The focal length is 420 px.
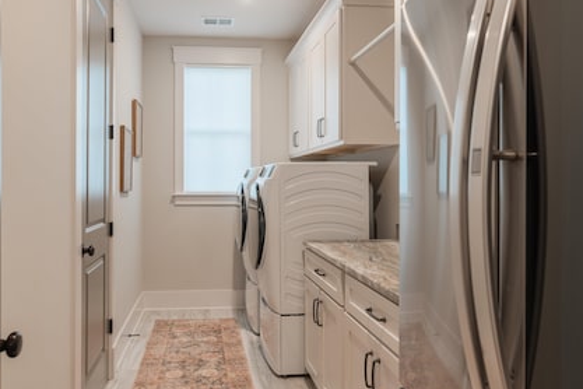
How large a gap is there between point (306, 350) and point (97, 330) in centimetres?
132

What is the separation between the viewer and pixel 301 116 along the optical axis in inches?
151

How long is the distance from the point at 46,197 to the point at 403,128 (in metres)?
1.35

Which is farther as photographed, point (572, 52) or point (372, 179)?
point (372, 179)

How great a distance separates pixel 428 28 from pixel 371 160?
2593 mm

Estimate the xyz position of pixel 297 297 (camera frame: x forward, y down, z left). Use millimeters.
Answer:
(2803, 677, -22)

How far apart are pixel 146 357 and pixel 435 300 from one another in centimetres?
265

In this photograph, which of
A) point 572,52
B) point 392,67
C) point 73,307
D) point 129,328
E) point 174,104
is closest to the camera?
point 572,52

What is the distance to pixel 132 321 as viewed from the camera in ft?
11.6

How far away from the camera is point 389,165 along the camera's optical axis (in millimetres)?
3128

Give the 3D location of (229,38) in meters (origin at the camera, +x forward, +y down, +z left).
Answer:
(4.24, -1.62, 0.65)

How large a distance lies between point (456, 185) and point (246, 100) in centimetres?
379

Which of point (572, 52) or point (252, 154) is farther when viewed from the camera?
point (252, 154)

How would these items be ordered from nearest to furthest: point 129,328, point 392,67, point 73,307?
point 73,307, point 392,67, point 129,328

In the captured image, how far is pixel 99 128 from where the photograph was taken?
7.79 feet

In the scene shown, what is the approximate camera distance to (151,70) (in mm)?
4102

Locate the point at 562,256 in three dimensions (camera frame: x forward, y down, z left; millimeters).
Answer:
(667, 89, -386)

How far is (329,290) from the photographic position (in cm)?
228

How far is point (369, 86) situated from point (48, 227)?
2.14m

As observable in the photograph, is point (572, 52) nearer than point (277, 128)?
Yes

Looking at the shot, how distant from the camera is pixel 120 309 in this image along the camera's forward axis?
10.2 ft

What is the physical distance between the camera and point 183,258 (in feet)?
13.9

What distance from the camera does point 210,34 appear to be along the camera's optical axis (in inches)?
162
